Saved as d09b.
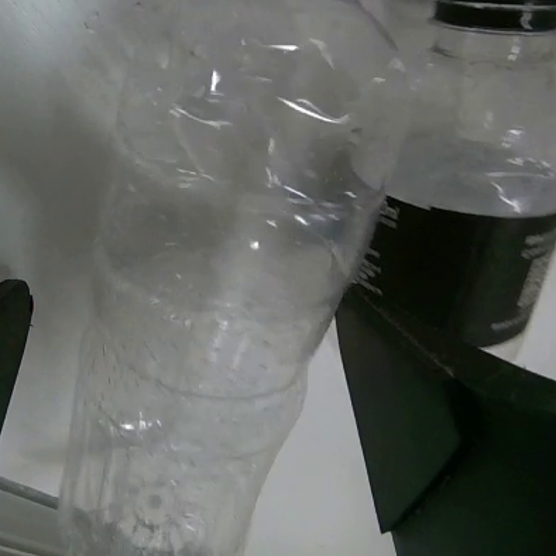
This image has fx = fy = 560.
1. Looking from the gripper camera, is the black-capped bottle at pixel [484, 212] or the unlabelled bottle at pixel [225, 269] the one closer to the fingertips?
unlabelled bottle
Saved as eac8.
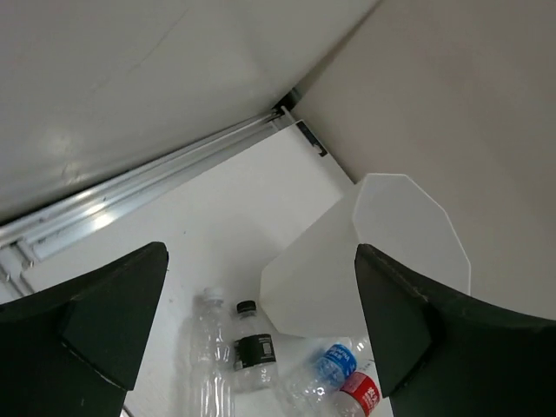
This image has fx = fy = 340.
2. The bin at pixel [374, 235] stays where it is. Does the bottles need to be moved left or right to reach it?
right
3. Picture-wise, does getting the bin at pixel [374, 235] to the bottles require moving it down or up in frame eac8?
down
